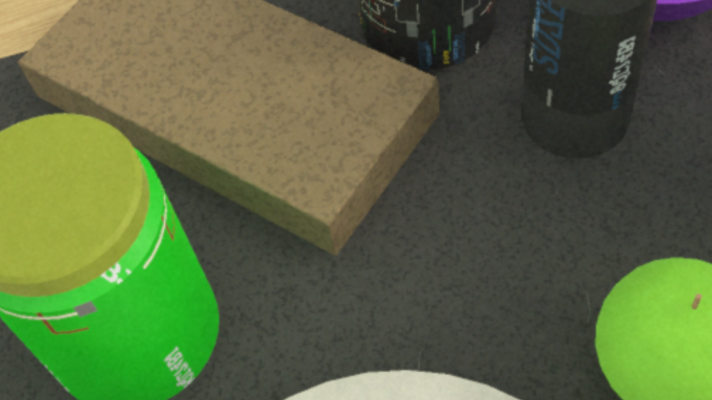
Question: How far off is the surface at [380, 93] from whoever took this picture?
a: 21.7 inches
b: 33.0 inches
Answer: a

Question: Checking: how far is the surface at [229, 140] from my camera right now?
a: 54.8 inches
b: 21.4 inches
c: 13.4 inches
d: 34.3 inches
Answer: b

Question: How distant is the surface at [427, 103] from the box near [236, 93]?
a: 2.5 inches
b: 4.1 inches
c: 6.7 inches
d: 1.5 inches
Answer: b

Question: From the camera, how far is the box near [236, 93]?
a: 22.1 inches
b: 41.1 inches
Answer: a

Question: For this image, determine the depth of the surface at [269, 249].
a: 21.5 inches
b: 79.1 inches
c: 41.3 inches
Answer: a

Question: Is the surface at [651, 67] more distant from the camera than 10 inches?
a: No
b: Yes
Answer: b

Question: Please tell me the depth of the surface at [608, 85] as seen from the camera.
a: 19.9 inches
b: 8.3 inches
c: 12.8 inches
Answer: a

